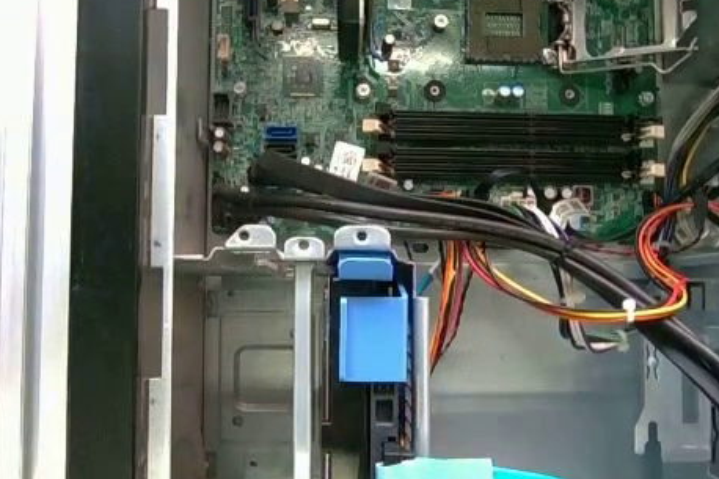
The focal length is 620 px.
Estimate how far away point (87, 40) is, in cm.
17.4
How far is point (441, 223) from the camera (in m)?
0.267
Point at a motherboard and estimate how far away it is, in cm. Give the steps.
Position in the image: (454, 41)
Edges: (214, 49), (665, 61)
Size in pixels = √((665 − 214)² + (61 − 49)²) = 451 px
Actual size ≈ 24.0 cm
Distance from the camera = focal length × actual size / size in pixels = 620 × 24.0 / 451 = 33.0 cm
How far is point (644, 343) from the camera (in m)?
0.293
